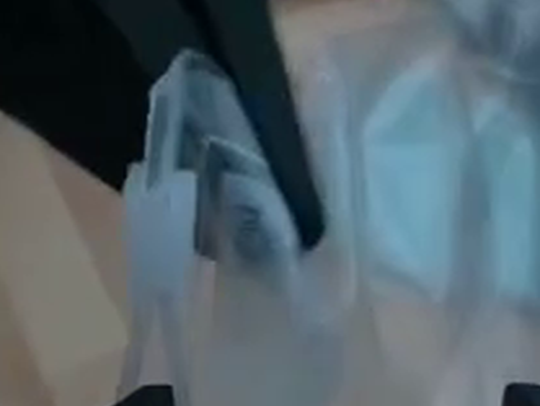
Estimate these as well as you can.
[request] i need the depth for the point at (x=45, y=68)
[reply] 12 cm
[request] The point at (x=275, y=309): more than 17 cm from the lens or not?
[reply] no
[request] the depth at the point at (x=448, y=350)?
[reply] 42 cm
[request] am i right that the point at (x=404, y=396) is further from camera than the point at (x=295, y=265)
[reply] yes
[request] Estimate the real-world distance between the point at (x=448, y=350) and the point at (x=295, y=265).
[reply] 32 cm
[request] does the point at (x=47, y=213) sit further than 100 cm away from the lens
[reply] no
